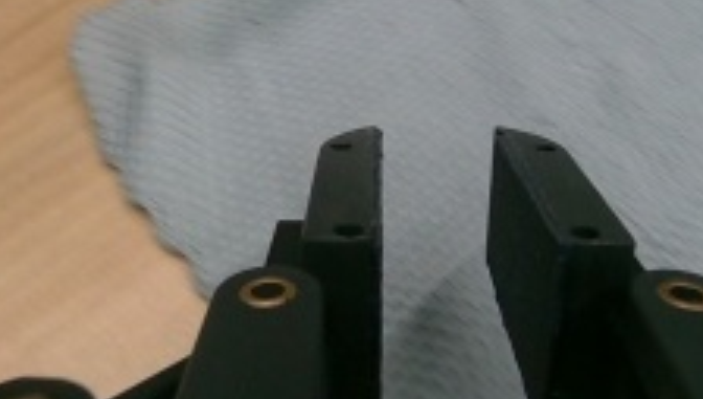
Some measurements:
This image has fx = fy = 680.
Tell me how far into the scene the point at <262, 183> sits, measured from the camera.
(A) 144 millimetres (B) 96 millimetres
(A) 144 millimetres

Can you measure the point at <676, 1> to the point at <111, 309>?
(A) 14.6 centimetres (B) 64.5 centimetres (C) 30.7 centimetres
(A) 14.6 centimetres

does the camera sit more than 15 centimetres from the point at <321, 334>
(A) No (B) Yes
(A) No

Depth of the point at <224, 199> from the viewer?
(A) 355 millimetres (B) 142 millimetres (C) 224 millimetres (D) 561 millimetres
(B) 142 millimetres

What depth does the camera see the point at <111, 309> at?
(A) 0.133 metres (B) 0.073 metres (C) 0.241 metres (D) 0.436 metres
(A) 0.133 metres

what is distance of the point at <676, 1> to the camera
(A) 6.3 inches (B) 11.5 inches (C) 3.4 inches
(A) 6.3 inches

